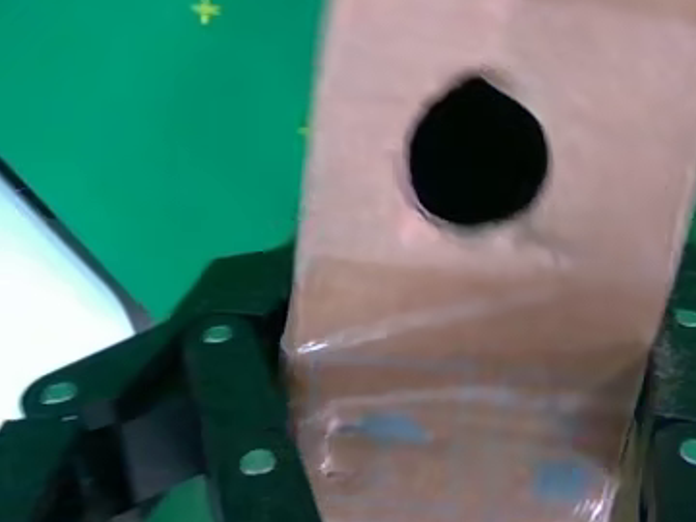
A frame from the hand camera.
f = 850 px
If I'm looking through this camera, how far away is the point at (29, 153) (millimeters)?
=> 414
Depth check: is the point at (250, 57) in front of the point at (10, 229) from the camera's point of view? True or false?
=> True
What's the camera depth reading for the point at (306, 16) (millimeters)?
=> 358
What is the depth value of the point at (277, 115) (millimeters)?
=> 376
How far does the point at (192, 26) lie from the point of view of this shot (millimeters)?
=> 372
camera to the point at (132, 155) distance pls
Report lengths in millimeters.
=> 401
